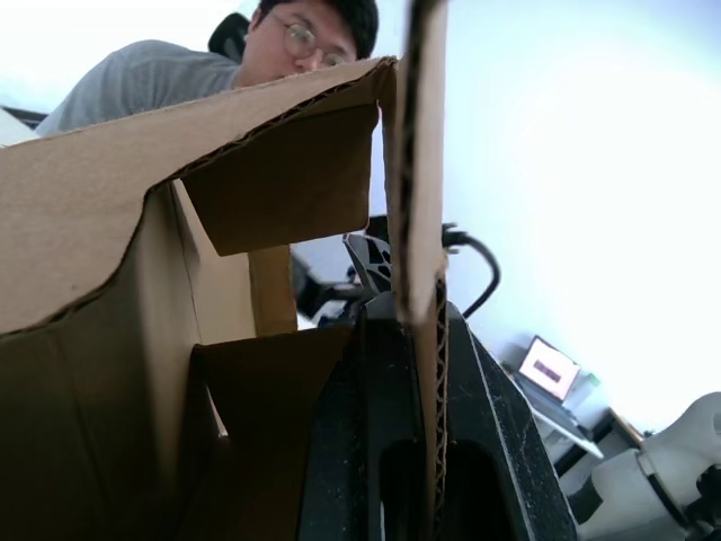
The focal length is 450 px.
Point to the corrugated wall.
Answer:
(420,225)

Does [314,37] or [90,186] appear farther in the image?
[314,37]

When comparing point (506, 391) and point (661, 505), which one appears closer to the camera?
point (506, 391)

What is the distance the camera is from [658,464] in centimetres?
31.5

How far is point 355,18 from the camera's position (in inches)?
29.43

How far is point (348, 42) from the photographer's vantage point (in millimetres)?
763

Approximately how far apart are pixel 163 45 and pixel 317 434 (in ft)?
3.252

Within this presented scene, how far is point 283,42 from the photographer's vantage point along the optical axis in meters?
0.763

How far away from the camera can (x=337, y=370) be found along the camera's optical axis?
2.79 inches

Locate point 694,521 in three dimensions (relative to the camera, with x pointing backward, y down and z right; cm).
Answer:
(-29.3, 16.9, 22.4)

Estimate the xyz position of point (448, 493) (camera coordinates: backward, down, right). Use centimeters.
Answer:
(-6.3, 3.2, 1.3)

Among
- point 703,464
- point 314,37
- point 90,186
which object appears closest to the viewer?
point 90,186

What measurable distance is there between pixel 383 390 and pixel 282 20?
83.1 cm

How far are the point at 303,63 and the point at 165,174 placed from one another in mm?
804

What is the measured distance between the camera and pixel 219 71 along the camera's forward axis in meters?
0.822

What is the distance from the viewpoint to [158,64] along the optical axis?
0.816 m

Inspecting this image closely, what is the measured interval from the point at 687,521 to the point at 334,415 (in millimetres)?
356

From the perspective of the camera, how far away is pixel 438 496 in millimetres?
61
